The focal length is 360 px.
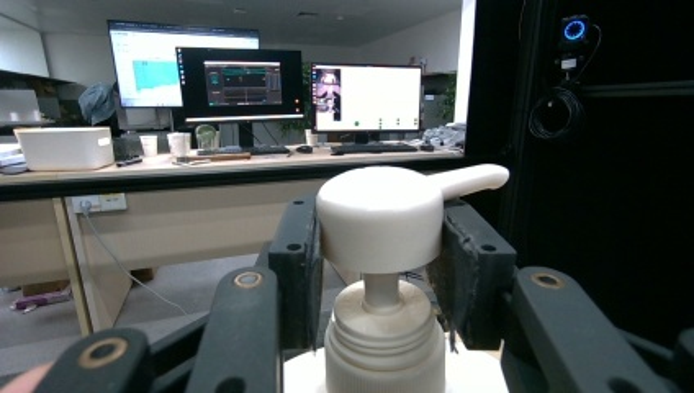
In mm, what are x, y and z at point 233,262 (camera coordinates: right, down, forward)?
(-717, 413, 2228)

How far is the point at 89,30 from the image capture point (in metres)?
5.392

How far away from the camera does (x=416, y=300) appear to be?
0.344 feet

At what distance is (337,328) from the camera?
9.7cm

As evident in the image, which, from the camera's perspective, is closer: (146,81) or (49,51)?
(146,81)

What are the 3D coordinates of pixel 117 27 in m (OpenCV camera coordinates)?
(-2.221, -1.639, 3.395)

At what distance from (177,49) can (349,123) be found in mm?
860

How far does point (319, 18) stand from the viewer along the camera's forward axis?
5.152 m

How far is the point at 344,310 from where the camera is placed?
0.331 ft

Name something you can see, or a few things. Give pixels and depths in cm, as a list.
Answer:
- white collar (382, 326): 9.3 cm

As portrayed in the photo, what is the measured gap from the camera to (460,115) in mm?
2606

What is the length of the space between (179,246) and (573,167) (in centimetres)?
152.4

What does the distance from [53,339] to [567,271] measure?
6.822 ft

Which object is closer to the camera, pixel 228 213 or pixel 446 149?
pixel 228 213

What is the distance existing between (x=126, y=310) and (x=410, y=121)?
1708mm

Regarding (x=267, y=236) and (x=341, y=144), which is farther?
(x=341, y=144)

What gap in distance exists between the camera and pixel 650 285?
1068 mm

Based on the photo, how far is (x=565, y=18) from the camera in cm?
110.9
